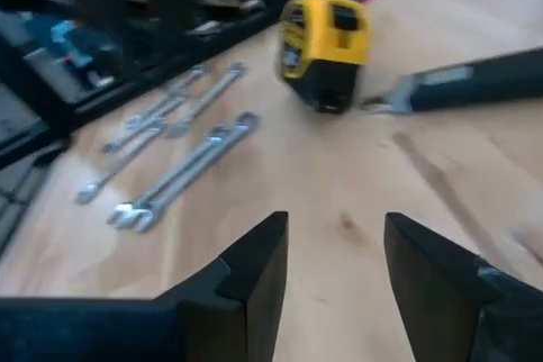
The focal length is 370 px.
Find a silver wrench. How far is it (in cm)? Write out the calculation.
Position in the image: (216, 136)
Opposite edges: (114, 224), (221, 125)
Size in the image = √((221 - 114)² + (224 - 125)²) = 146 px
True size ≈ 12.6 cm
Depth = focal length · true size / size in the image = 370 · 12.6 / 146 = 31.9 cm
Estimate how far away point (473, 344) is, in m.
0.061
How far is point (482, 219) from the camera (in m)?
0.178
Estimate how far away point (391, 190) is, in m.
0.213
